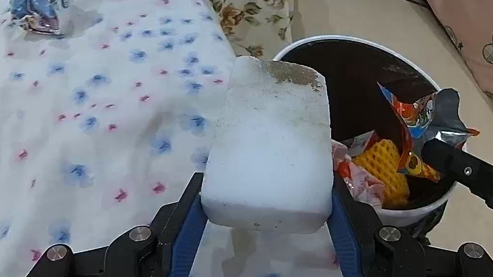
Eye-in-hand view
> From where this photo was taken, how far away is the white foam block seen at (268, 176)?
About 4.0 in.
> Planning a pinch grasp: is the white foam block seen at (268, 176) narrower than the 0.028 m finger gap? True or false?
false
